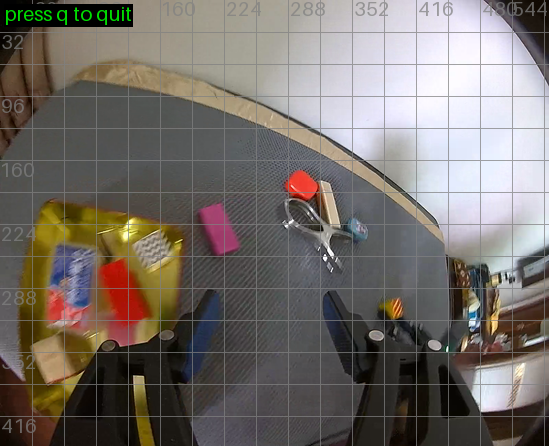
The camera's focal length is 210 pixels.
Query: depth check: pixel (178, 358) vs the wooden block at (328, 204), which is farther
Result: The wooden block at (328, 204).
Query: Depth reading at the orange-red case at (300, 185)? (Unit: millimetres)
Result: 298 mm.
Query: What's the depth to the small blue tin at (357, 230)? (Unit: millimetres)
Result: 313 mm.
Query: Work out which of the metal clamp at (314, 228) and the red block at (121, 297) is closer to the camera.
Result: The red block.
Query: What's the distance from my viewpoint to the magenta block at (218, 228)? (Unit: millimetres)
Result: 231 mm.
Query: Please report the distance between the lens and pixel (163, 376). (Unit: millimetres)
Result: 51 mm.
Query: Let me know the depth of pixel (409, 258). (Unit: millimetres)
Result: 399 mm.
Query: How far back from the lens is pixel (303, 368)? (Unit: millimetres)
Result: 229 mm.
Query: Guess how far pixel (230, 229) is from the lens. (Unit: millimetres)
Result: 237 mm.
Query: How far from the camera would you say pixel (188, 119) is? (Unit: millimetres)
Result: 273 mm.
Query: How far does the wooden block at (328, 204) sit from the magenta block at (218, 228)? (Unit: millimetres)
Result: 167 mm.
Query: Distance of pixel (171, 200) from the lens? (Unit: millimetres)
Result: 229 mm.
